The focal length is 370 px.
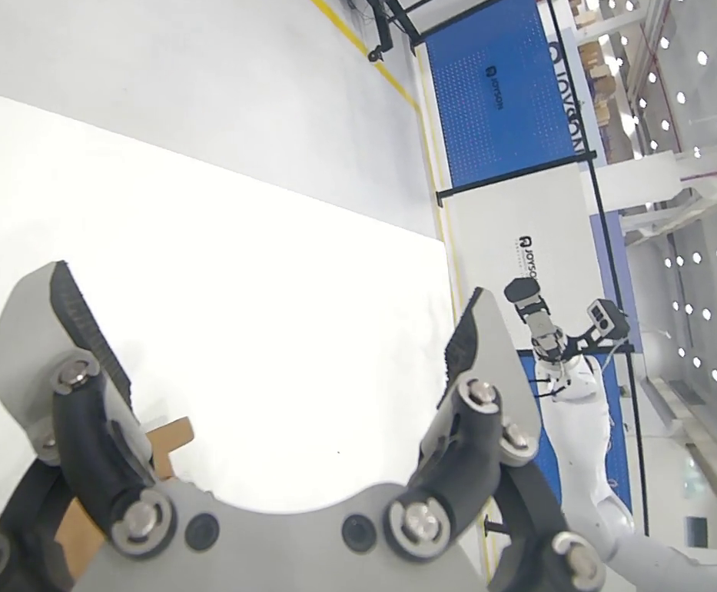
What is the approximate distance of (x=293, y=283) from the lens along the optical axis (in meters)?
0.409

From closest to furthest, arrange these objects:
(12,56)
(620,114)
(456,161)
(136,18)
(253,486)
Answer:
(253,486) → (12,56) → (136,18) → (456,161) → (620,114)

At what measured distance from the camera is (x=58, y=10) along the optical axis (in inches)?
27.53

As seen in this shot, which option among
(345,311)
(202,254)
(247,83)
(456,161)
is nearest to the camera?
(202,254)

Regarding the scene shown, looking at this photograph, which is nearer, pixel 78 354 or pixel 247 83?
pixel 78 354

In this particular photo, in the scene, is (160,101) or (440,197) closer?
(160,101)

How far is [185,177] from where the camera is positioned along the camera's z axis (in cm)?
28.2

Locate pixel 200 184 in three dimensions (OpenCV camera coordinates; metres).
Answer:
(-0.135, -0.097, 0.297)

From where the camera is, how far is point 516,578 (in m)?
0.075

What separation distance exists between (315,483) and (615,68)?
5202 mm

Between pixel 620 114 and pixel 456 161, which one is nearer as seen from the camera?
pixel 456 161

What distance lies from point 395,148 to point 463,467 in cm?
284.9

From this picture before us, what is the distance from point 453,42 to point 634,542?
393.8 cm

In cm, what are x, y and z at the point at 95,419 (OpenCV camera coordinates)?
(-5.2, 2.5, 6.6)

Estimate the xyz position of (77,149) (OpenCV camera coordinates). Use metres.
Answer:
(-0.181, -0.095, 0.202)

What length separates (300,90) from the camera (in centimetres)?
165.7

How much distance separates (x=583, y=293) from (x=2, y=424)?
3.497 m

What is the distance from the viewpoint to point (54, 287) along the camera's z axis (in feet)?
0.276

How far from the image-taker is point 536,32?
3.166 meters

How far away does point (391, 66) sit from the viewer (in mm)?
2928

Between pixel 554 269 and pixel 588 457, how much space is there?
2.678 meters

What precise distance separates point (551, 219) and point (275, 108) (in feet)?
8.376

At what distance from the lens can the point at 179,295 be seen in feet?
0.878
